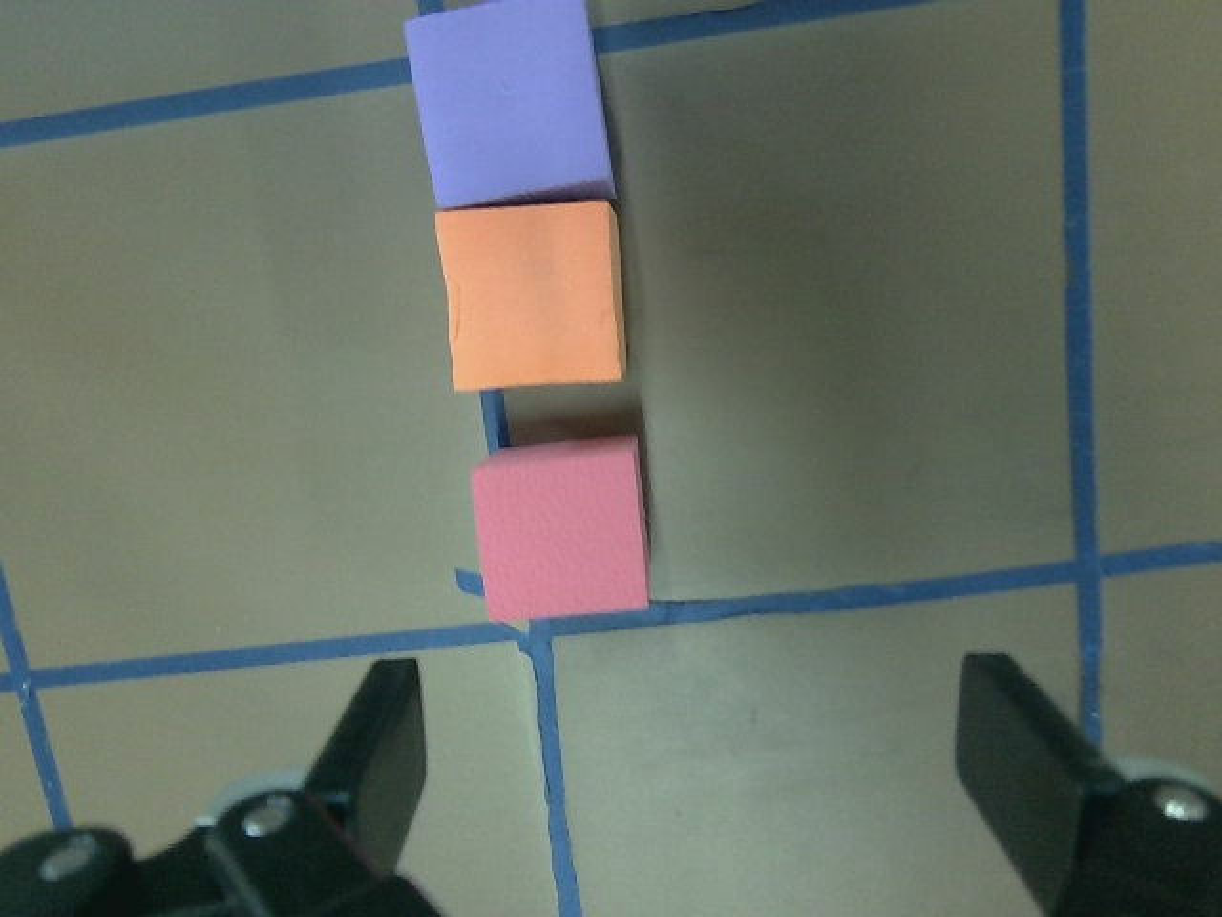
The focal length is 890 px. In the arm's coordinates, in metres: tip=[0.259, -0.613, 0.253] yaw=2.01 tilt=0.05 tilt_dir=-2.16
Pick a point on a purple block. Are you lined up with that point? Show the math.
Purple block: at (503, 71)
Where the gripper would land: (678, 462)
Gap right in the picture: about -0.055 m
Gap up in the picture: about 0.140 m
Picture right, in the arm's axes = (cos(yaw), sin(yaw)) = (cos(2.01), sin(2.01)) = (-0.425, 0.905)
Picture up, in the arm's axes = (-sin(yaw), cos(yaw)) = (-0.905, -0.425)
Move = gap right * picture right + gap up * picture up = -0.055 * (-0.425, 0.905) + 0.140 * (-0.905, -0.425) = (-0.103, -0.109) m
Goal = tip + move = (0.259, -0.613) + (-0.103, -0.109) = (0.156, -0.722) m
Distance to move = sqrt((-0.103)^2 + (-0.109)^2) = 0.150 m
Lined up (within 0.02 m)? 0.150 >= 0.02, so no
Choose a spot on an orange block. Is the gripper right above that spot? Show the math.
Orange block: at (531, 272)
Where the gripper would land: (678, 462)
Gap right in the picture: about -0.049 m
Gap up in the picture: about 0.077 m
Picture right, in the arm's axes = (cos(yaw), sin(yaw)) = (cos(2.01), sin(2.01)) = (-0.425, 0.905)
Picture up, in the arm's axes = (-sin(yaw), cos(yaw)) = (-0.905, -0.425)
Move = gap right * picture right + gap up * picture up = -0.049 * (-0.425, 0.905) + 0.077 * (-0.905, -0.425) = (-0.049, -0.077) m
Goal = tip + move = (0.259, -0.613) + (-0.049, -0.077) = (0.210, -0.690) m
Distance to move = sqrt((-0.049)^2 + (-0.077)^2) = 0.091 m
Lined up (within 0.02 m)? 0.091 >= 0.02, so no
